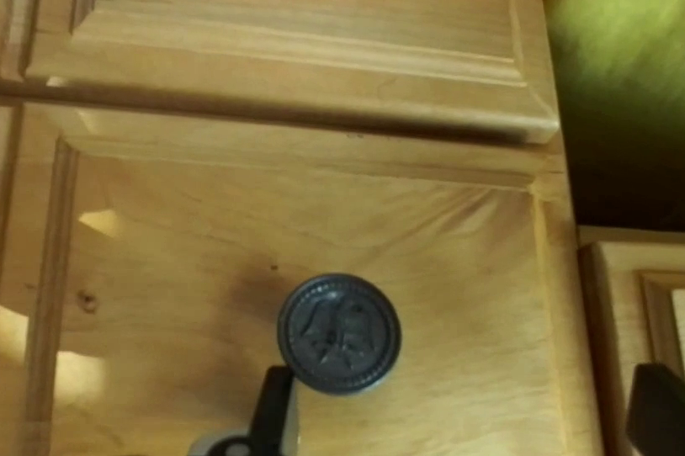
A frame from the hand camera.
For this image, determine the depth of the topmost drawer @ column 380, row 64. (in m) 0.204 meters
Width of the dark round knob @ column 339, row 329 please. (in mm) 30 millimeters
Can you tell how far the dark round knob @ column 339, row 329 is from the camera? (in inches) 6.0 inches
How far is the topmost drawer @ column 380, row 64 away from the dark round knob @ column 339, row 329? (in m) 0.101 meters
